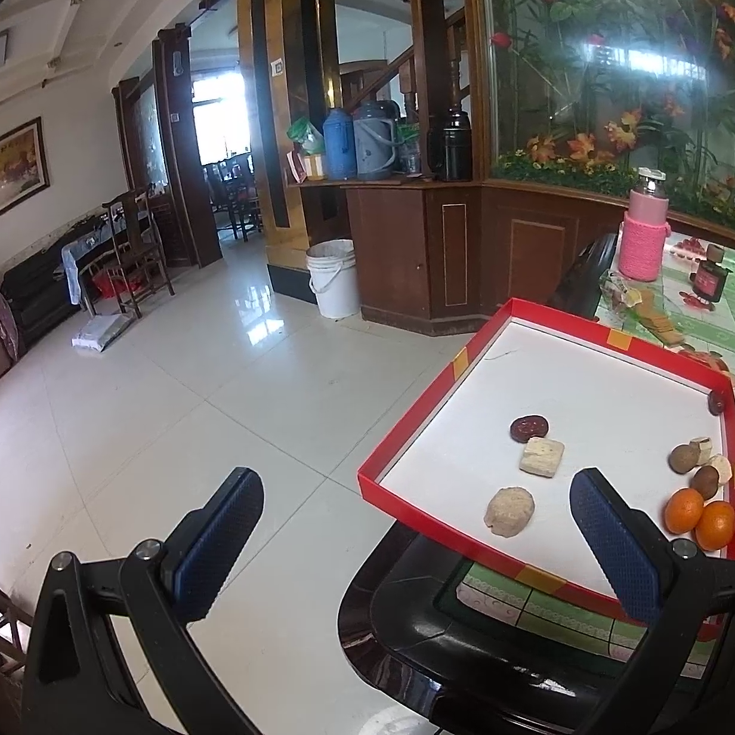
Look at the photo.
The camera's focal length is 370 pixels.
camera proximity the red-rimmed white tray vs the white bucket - The red-rimmed white tray
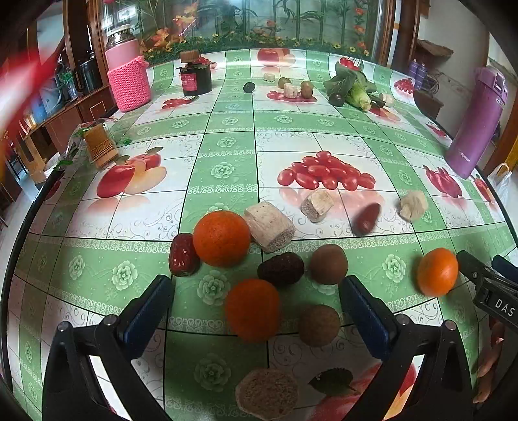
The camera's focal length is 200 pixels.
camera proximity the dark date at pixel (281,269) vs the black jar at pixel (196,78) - The dark date
